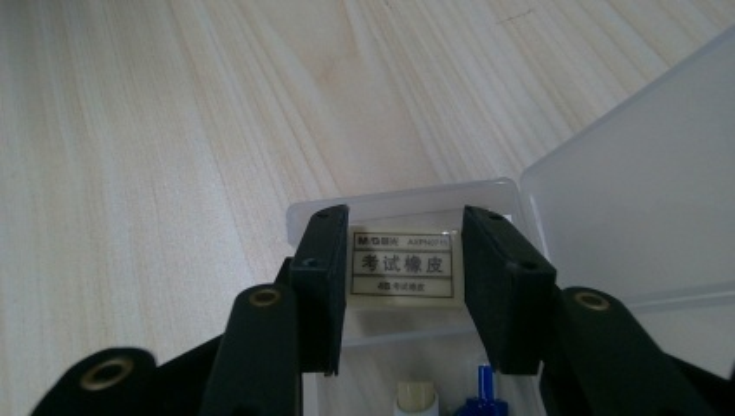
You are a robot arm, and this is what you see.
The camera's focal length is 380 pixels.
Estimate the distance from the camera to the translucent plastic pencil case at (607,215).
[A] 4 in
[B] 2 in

A

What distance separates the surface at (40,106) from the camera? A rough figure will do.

6 in

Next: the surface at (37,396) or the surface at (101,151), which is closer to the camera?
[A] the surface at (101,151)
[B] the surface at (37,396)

B

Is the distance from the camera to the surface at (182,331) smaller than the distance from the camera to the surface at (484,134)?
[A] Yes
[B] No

A

